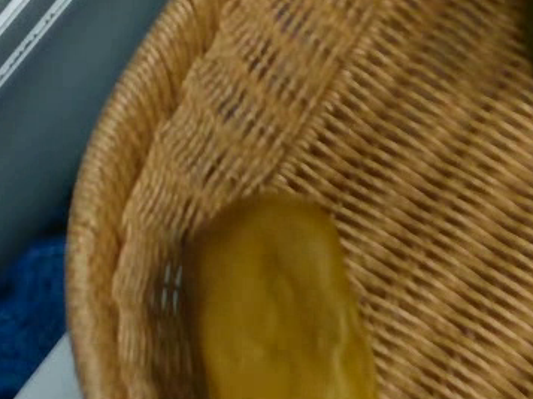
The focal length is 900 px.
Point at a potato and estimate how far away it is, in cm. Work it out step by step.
Pixel: (281, 339)
Edge pixels: (198, 358), (358, 319)
Size in pixels = √((358 − 198)² + (358 − 319)²) = 165 px
Real size ≈ 5.1 cm
Depth = focal length × real size / size in pixels = 900 × 5.1 / 165 = 27.8 cm
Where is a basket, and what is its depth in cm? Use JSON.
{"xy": [353, 78], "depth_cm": 34.5}
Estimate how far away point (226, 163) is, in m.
0.33
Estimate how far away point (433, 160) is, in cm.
33.6
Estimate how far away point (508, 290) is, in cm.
32.2
